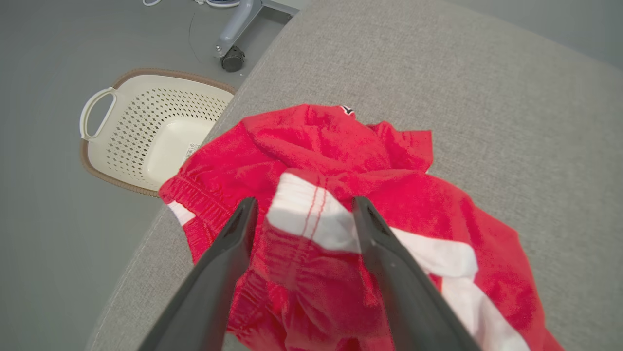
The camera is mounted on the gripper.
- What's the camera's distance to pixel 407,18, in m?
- That's 0.243 metres.
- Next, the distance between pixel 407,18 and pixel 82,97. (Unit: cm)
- Close to 87.6 centimetres.
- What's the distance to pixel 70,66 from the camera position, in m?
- It's about 0.708 metres away.
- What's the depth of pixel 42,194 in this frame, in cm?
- 55.9 centimetres or so.
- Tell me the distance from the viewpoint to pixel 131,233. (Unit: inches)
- About 21.0 inches from the camera.
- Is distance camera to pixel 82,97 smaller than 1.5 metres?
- Yes.
